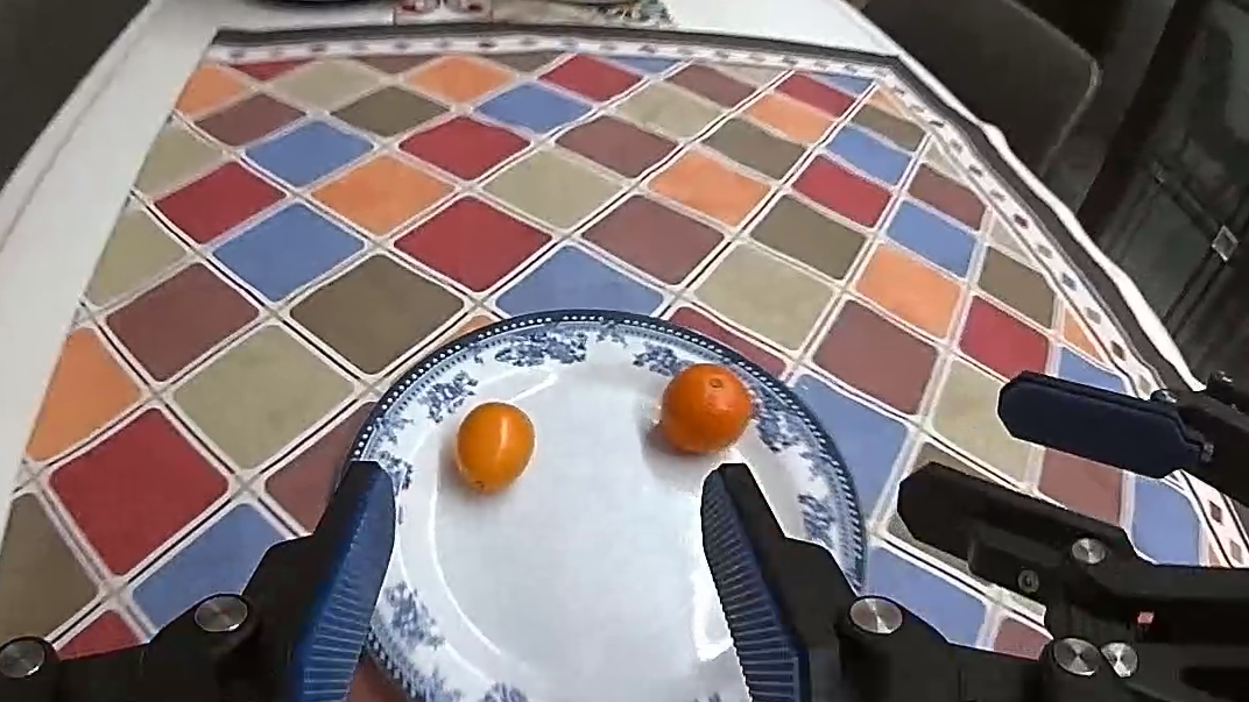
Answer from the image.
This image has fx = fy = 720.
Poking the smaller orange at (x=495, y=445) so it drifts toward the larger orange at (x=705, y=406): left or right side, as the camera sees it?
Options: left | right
left
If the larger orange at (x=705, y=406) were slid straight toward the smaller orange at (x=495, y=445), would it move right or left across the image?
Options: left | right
left
